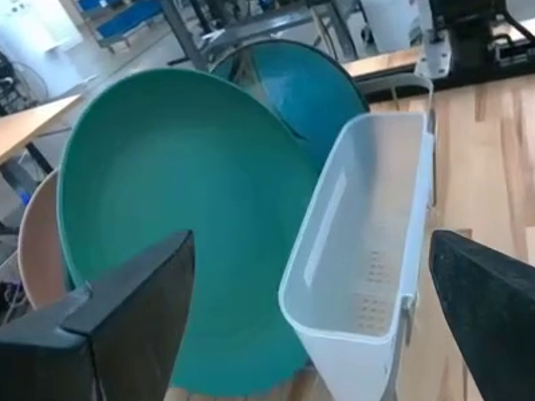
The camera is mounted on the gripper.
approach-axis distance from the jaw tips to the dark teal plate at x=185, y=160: 244 millimeters
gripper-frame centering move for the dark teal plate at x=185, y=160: 85 millimeters left, 58 millimeters down
